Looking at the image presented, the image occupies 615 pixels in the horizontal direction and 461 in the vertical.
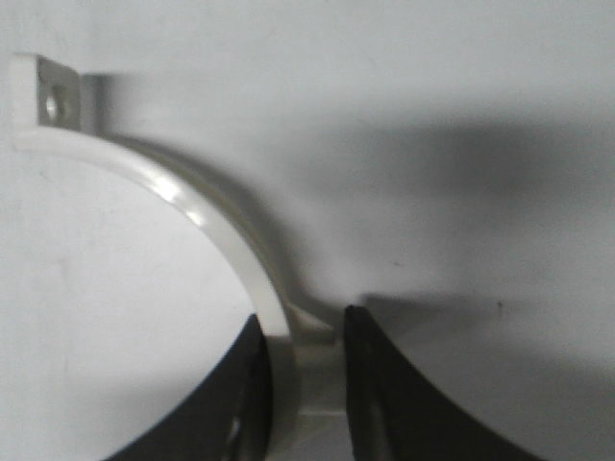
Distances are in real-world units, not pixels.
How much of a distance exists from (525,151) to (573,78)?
0.02 metres

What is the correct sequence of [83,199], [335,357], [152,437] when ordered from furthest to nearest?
1. [83,199]
2. [335,357]
3. [152,437]

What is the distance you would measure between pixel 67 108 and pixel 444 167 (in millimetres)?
95

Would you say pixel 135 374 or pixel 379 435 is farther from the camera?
pixel 135 374

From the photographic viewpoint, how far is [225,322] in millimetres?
132

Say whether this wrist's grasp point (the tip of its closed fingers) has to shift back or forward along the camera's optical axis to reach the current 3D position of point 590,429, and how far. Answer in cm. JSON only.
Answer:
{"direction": "forward", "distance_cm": 1.8}

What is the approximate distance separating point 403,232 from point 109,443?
0.330ft

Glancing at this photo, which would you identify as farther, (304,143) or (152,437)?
(304,143)

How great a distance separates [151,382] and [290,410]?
2.28 inches

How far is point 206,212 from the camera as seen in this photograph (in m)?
0.10

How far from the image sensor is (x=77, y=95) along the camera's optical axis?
0.11m

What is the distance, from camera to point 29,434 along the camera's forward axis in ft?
0.43

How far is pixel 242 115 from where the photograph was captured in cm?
12.8

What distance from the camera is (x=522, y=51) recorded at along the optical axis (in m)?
0.13

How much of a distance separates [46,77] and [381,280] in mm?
94

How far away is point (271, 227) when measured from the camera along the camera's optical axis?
5.12 inches

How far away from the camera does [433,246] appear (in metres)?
0.13

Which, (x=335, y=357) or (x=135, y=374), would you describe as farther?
(x=135, y=374)

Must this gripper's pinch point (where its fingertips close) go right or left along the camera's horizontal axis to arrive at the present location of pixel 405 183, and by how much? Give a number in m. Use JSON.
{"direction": "right", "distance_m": 0.025}

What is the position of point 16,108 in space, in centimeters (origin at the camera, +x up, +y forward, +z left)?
(2.3, 9.6, 5.8)

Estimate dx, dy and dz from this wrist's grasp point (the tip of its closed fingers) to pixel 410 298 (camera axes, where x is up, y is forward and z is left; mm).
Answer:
(10, 15, -27)

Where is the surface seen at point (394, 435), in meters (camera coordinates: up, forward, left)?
(-0.030, 0.067, -0.013)

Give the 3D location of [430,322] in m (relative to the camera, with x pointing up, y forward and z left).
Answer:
(-0.029, 0.132, -0.035)

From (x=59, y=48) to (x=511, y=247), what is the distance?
5.24 inches

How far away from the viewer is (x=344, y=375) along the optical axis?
0.274 ft

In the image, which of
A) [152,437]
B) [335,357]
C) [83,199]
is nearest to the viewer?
[152,437]

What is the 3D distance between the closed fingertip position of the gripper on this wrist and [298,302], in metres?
0.02
